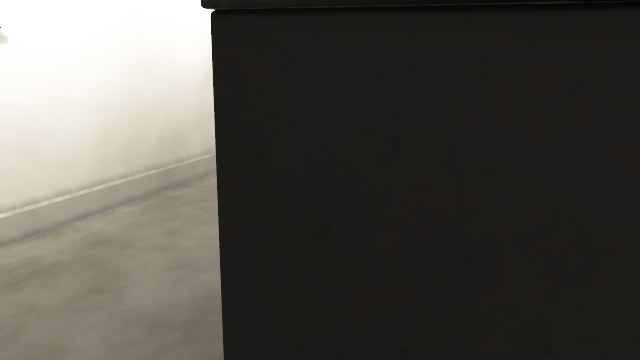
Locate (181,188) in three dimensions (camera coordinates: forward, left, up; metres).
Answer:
(2.826, 0.819, -0.050)

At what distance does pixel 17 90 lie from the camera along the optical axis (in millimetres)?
1997

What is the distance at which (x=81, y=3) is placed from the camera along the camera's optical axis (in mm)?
2204

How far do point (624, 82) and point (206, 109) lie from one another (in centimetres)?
277.1

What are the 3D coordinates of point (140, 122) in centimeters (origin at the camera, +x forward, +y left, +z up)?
(261.6, 98.2, 31.5)

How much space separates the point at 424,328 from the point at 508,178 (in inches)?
11.09

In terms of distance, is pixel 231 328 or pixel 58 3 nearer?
pixel 231 328

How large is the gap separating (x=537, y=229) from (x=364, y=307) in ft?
1.018

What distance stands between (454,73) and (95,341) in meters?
1.242

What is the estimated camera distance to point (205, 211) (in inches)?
96.24

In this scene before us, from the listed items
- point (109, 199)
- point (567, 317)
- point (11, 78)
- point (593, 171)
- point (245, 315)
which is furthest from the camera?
point (109, 199)

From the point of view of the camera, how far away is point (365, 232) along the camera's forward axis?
78.0 centimetres

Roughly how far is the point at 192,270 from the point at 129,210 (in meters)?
0.821

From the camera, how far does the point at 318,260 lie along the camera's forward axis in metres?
0.834

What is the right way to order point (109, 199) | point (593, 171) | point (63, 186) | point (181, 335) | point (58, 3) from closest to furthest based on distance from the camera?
point (593, 171)
point (181, 335)
point (58, 3)
point (63, 186)
point (109, 199)

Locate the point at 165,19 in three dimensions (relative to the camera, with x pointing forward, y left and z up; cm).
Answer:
(267.6, 86.5, 89.8)

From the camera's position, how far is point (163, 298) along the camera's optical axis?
1600 mm

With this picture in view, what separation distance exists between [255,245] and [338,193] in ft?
0.681

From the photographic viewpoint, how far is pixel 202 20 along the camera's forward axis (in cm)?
294.8

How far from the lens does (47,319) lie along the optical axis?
1.465 metres

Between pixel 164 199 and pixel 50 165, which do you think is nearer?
pixel 50 165

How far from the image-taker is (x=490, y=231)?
2.261ft
